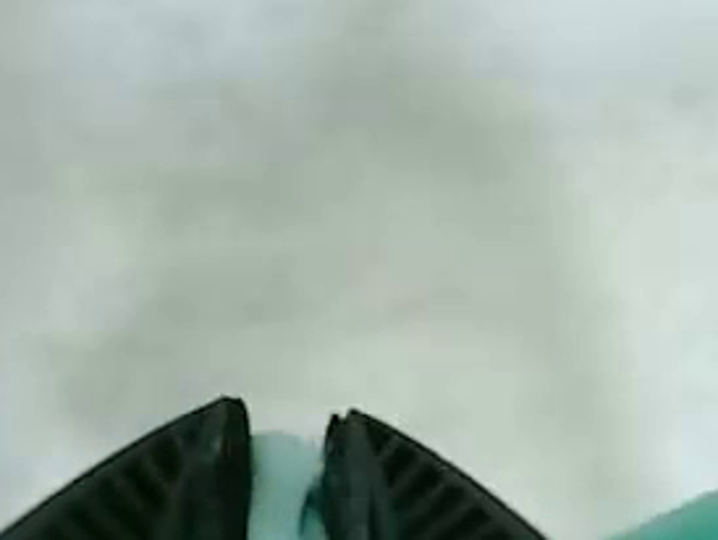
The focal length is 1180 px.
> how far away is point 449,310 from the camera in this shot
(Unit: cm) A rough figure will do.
around 22 centimeters
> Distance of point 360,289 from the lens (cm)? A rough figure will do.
around 21 centimeters
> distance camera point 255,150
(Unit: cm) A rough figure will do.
around 20 centimeters
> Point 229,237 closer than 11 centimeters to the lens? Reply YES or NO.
NO
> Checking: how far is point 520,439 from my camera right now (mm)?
around 229 millimeters
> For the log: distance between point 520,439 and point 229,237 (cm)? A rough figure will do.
around 7 centimeters
